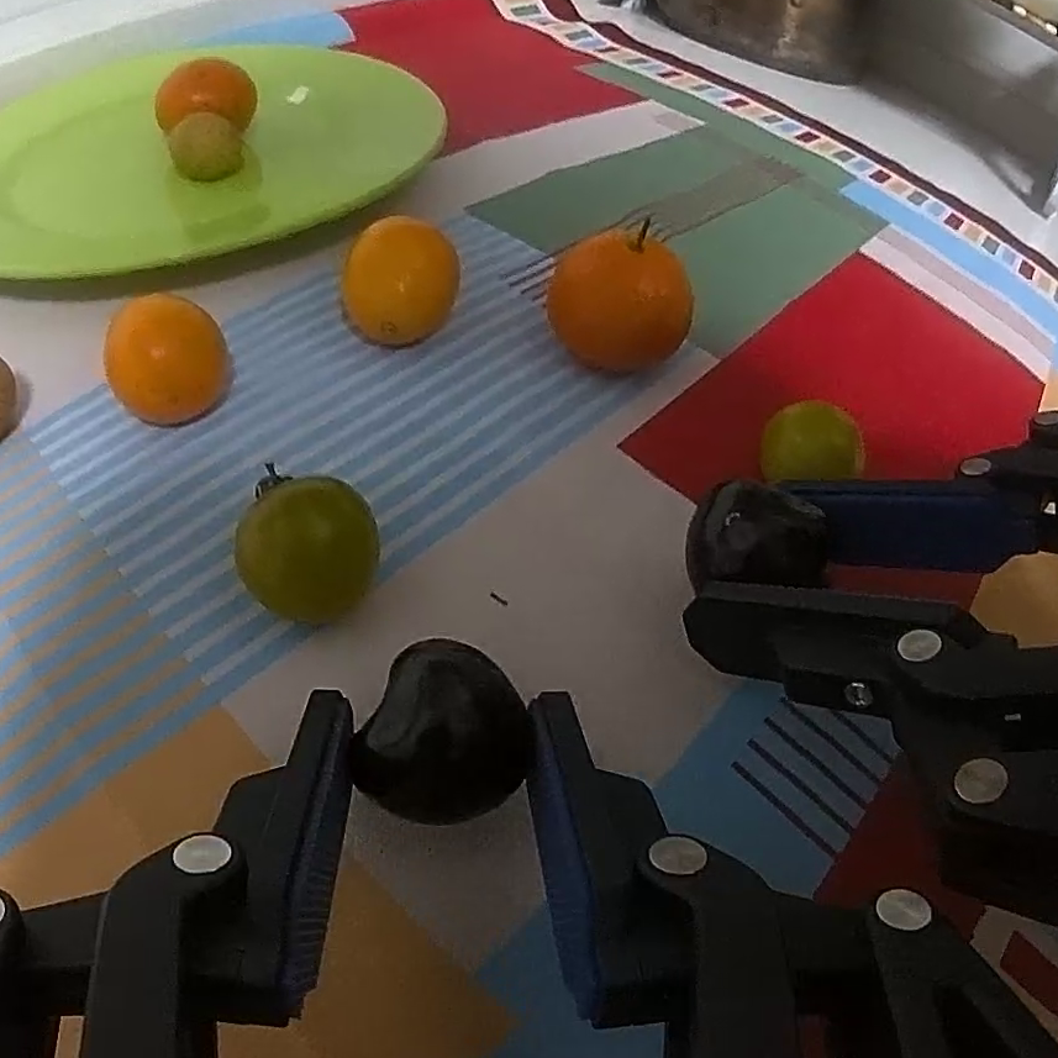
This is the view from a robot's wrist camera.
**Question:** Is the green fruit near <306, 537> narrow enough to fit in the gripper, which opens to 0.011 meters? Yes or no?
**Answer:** no

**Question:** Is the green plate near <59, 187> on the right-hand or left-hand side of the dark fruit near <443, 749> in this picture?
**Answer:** left

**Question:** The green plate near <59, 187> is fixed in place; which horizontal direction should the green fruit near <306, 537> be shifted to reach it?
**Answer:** left

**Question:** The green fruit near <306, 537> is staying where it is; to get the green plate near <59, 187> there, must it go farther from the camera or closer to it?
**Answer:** closer

